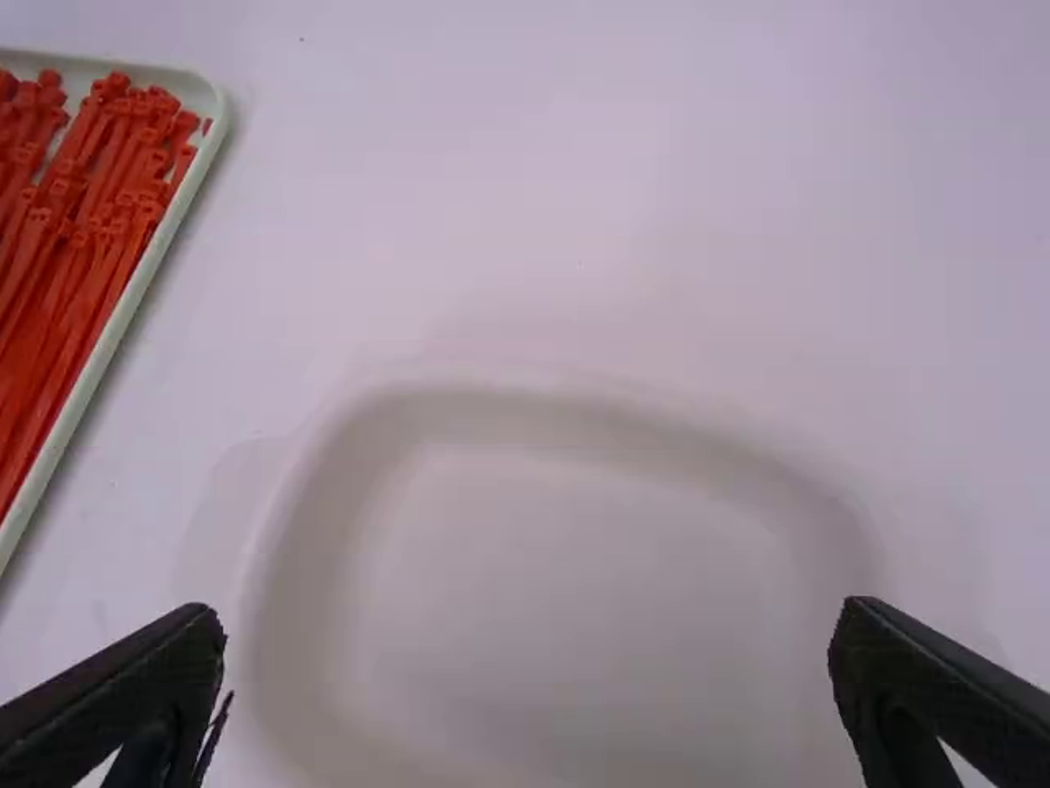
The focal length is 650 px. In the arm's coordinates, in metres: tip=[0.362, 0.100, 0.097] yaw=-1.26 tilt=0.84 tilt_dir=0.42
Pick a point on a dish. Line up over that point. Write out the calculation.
Dish: at (560, 394)
Where the gripper would land: (579, 649)
Error right in the picture ≈ -0.001 m
Error up in the picture ≈ 0.077 m
Picture right, in the arm's axes = (cos(yaw), sin(yaw)) = (cos(-1.26), sin(-1.26)) = (0.306, -0.952)
Picture up, in the arm's axes = (-sin(yaw), cos(yaw)) = (0.952, 0.306)
Move = error right × picture right + error up × picture up = -0.001 × (0.306, -0.952) + 0.077 × (0.952, 0.306) = (0.073, 0.025) m
Target = tip + move = (0.362, 0.100) + (0.073, 0.025) = (0.435, 0.125) m
Length of the move = √(0.073² + 0.025²) = 0.077 m
Lined up before the move (within 0.02 m)? 0.077 ≥ 0.02, so no
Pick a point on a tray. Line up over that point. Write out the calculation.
Tray: at (145, 276)
Where the gripper would land: (579, 649)
Error right in the picture ≈ -0.183 m
Error up in the picture ≈ 0.152 m
Picture right, in the arm's axes = (cos(yaw), sin(yaw)) = (cos(-1.26), sin(-1.26)) = (0.306, -0.952)
Picture up, in the arm's axes = (-sin(yaw), cos(yaw)) = (0.952, 0.306)
Move = error right × picture right + error up × picture up = -0.183 × (0.306, -0.952) + 0.152 × (0.952, 0.306) = (0.089, 0.221) m
Target = tip + move = (0.362, 0.100) + (0.089, 0.221) = (0.451, 0.321) m
Length of the move = √(0.089² + 0.221²) = 0.238 m
Lined up before the move (within 0.02 m)? 0.238 ≥ 0.02, so no
